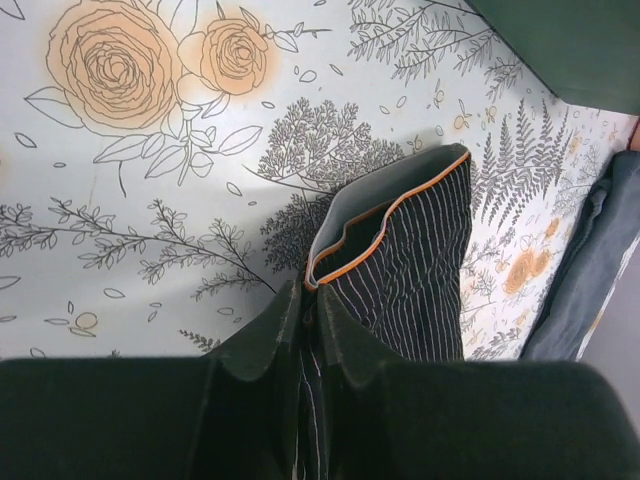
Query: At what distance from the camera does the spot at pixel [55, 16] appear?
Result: It's roughly 11.1 centimetres from the lens.
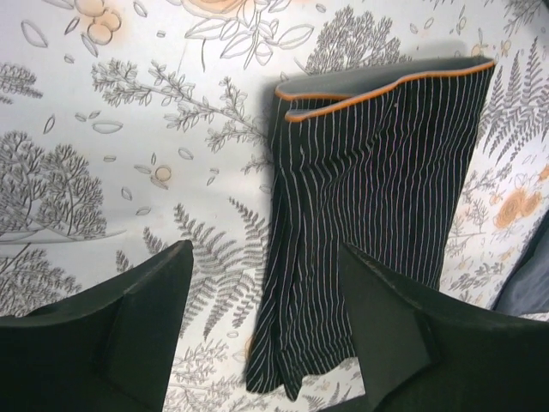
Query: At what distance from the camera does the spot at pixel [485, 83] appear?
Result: It's roughly 20.8 centimetres from the lens.
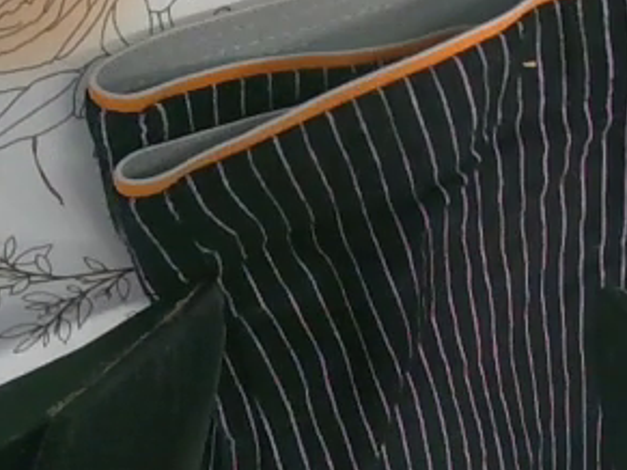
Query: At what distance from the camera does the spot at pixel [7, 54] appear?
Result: It's roughly 12.8 centimetres from the lens.
